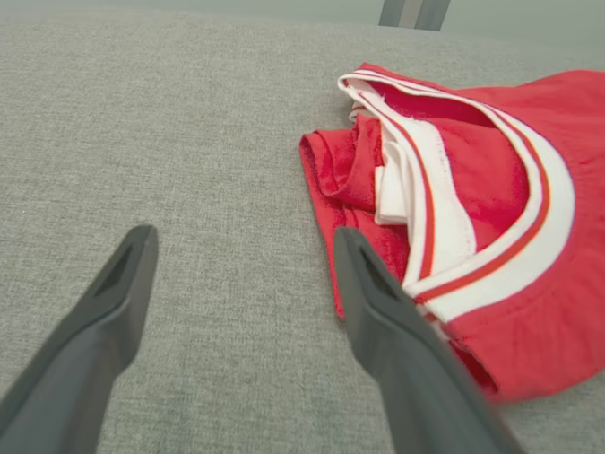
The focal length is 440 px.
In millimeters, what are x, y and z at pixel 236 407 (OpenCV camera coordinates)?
(-22, 60, 144)

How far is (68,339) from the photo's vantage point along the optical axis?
0.07 meters

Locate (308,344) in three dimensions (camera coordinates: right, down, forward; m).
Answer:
(0.002, 0.043, 0.162)

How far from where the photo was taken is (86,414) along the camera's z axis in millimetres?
66

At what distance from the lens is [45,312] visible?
151 mm

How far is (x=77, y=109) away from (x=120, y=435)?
0.19 meters

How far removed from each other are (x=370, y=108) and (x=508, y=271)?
10.9cm

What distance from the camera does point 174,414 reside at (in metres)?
0.14

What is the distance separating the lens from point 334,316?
0.17 m

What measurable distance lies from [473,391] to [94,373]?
60 mm

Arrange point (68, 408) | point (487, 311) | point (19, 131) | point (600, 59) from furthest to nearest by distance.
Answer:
point (600, 59), point (19, 131), point (487, 311), point (68, 408)

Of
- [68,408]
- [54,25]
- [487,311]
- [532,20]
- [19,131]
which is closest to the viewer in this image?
[68,408]

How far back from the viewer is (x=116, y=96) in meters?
0.25

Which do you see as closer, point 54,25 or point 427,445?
point 427,445

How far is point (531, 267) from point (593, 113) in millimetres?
117

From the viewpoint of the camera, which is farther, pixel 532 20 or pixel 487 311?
pixel 532 20

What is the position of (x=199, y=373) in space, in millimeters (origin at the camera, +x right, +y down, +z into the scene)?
(-35, 51, 148)

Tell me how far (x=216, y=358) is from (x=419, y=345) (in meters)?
0.09

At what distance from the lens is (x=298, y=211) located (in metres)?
0.20

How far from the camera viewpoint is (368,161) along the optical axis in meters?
0.20

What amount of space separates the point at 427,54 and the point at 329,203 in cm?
20.4

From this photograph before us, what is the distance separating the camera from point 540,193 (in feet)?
0.61

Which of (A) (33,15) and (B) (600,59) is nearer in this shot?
(A) (33,15)
